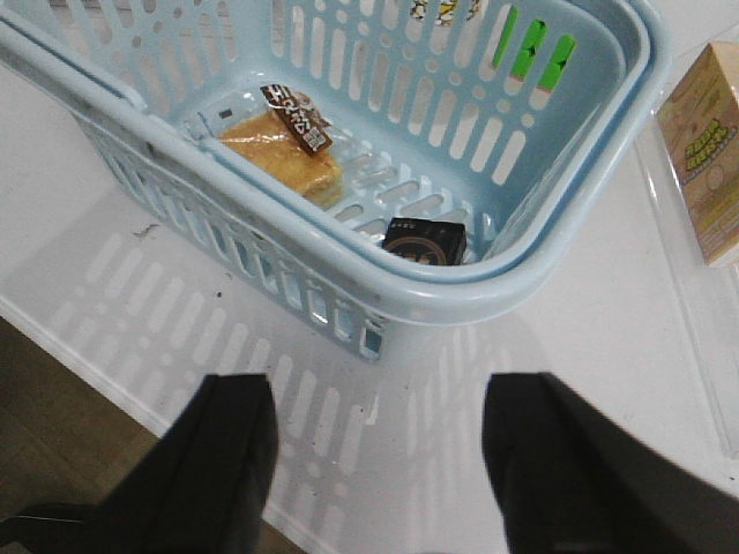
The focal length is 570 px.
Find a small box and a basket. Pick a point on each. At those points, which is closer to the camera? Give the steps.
Small box: pixel (699, 115), depth ≈ 44.8 cm
Basket: pixel (489, 114), depth ≈ 38.7 cm
Comparison: 38.7 < 44.8
Closer to the camera: basket
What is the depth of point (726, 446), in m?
0.379
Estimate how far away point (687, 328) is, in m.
0.419
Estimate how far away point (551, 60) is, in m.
0.346
